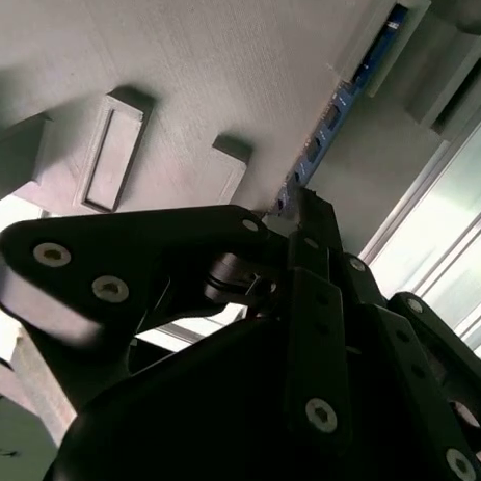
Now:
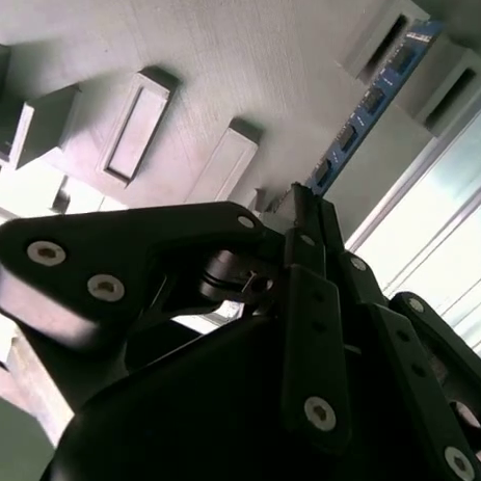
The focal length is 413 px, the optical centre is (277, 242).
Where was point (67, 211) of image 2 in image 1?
hidden
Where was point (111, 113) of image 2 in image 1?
[85, 140]
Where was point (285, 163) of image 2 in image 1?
[279, 180]
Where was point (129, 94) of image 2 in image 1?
[99, 118]
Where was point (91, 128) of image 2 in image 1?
[67, 158]
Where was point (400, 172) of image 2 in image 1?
[409, 181]
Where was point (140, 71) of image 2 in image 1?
[110, 92]
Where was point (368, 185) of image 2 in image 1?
[374, 197]
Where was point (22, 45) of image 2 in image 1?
out of view
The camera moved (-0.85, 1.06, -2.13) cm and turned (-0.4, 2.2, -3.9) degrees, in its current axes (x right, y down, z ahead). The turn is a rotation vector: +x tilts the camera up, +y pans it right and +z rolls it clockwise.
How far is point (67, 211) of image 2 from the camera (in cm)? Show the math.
In image 1: hidden, so can't triangulate
Depth by eye: about 24.4 cm
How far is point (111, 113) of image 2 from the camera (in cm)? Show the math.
In image 1: (85, 140)
Lens distortion: small
Without the rotation = (85, 140) rotated by (0.4, -2.2, 3.9) degrees = (73, 121)
Parallax in x = 73 - 111 = -38 px
Pixels from centre = 73 - 277 = -204 px
Depth = (focal length * move right - pixels from centre * move ahead) / parallax = (413 * (-0.85) - (-204) * (-2.13)) / (-38) = (-351.05 - 434.52) / (-38) = -785.57 / (-38) = 20.7 cm
